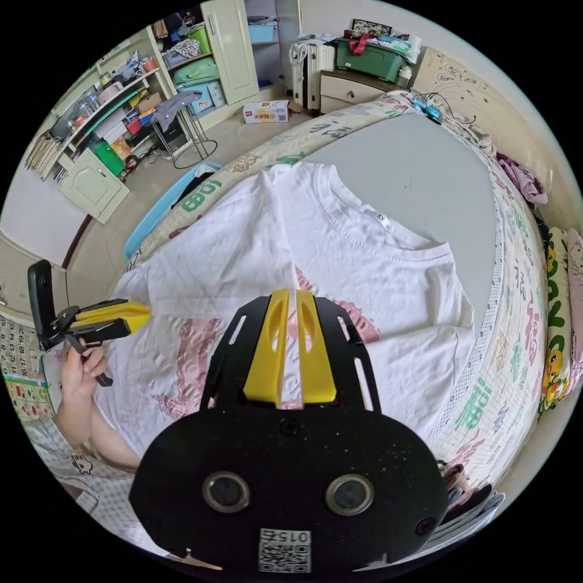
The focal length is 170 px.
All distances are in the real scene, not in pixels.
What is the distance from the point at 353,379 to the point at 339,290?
174mm

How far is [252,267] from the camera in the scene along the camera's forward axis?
0.784 feet

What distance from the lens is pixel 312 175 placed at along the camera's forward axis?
0.870ft

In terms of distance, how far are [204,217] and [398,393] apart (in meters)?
0.416

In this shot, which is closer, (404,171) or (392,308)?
(392,308)

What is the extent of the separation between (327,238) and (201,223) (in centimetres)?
21.2

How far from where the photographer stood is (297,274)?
23.4cm

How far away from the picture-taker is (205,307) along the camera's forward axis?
0.229 m

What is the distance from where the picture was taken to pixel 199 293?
0.766 feet

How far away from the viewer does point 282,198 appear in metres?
0.264

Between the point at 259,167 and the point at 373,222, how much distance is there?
0.270 metres

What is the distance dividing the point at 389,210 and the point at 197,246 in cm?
34.3

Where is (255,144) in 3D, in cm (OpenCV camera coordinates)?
(-29.4, -121.2, 102.1)

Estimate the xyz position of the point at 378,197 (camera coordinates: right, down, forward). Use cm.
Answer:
(16.1, -18.7, 26.8)

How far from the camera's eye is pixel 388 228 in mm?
242

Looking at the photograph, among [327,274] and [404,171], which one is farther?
[404,171]

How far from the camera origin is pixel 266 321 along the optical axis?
0.091 meters

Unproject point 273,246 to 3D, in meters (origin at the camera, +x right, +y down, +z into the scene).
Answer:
(-0.028, -0.074, 0.245)

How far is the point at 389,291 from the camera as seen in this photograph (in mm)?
225

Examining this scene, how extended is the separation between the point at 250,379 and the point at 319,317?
4.9cm
